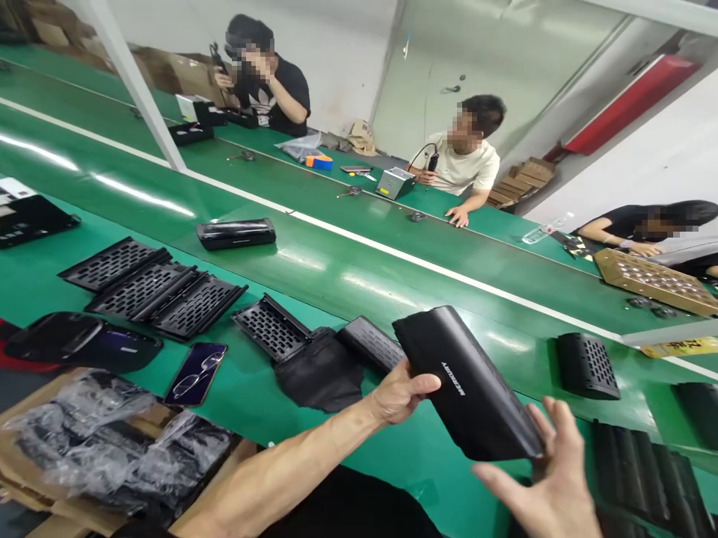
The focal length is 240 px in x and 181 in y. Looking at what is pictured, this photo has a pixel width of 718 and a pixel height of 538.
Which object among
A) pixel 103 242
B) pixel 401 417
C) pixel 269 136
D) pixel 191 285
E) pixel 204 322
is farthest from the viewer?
pixel 269 136

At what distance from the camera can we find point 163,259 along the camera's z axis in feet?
2.141

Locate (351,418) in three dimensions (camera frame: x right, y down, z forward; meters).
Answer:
(-0.010, 0.276, 0.321)

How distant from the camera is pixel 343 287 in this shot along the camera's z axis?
2.605 feet

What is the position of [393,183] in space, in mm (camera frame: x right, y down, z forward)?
(168, -549, 1152)

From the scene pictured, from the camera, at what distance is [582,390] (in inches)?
26.94

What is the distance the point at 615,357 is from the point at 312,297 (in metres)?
1.153

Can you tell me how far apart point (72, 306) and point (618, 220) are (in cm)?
239.4

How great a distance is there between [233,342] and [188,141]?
142.6 cm

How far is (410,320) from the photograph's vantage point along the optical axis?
34.0 cm

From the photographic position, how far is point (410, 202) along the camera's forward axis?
1247mm

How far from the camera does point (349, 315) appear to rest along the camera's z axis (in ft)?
2.342

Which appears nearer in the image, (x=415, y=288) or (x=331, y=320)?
(x=331, y=320)

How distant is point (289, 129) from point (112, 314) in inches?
71.87

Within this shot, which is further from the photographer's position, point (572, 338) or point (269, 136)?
point (269, 136)

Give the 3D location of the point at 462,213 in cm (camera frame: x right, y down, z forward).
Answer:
(53.0, -37.9, 122.4)

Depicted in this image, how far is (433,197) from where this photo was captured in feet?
4.556

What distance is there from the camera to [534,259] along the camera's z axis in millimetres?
1187

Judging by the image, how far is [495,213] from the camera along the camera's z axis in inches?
53.63

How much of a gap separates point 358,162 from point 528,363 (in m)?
1.689

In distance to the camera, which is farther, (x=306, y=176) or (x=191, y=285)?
(x=306, y=176)

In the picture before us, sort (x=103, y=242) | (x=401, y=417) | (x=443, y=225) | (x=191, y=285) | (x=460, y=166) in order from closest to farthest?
(x=401, y=417) < (x=191, y=285) < (x=103, y=242) < (x=443, y=225) < (x=460, y=166)

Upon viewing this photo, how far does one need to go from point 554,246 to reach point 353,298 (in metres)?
1.244
